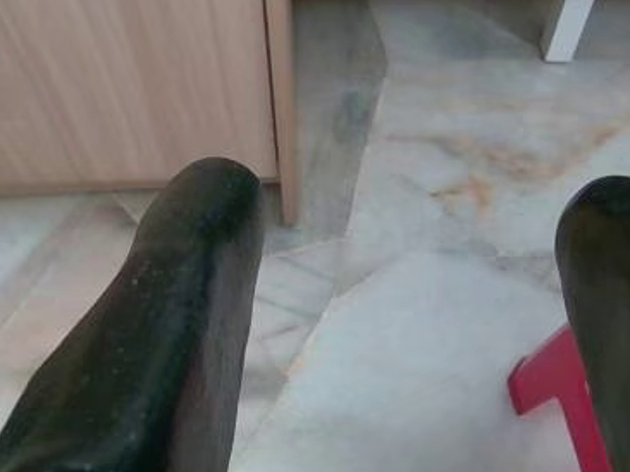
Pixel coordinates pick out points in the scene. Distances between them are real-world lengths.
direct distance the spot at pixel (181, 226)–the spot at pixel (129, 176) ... 66.1 cm
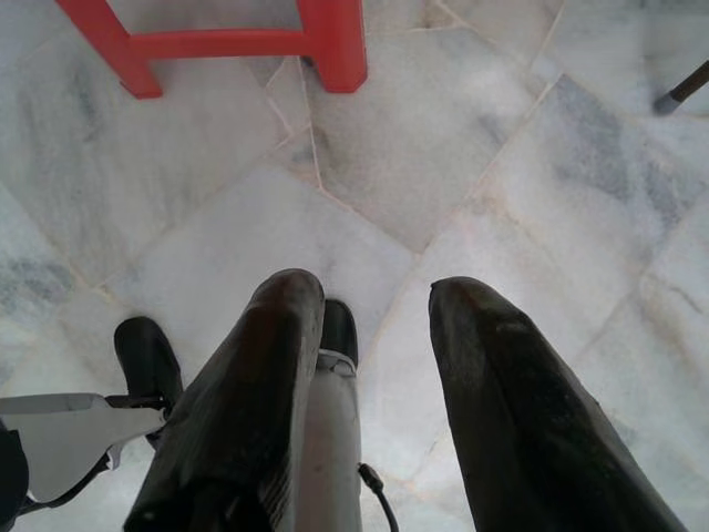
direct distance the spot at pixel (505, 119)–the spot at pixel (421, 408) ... 43.4 cm
